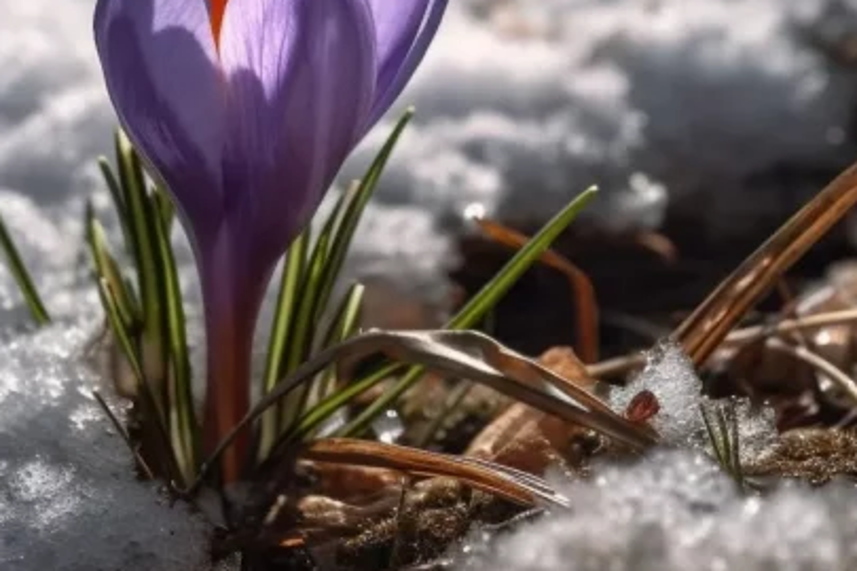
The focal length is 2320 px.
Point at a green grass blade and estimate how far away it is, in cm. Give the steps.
Pixel: (159, 297)
Endpoints: (121, 132), (189, 470)
Apparent span = sqrt((189 - 121)**2 + (470 - 132)**2) = 345 px
True span ~ 5.0 cm
Depth = focal length * true span / apparent span = 2320 * 5.0 / 345 = 33.6 cm
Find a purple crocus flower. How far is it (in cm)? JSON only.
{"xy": [254, 51], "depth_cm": 30.3}
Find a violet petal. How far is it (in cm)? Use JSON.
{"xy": [290, 89], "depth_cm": 30.3}
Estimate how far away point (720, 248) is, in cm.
42.5
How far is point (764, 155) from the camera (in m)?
0.448
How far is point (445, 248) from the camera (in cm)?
41.3
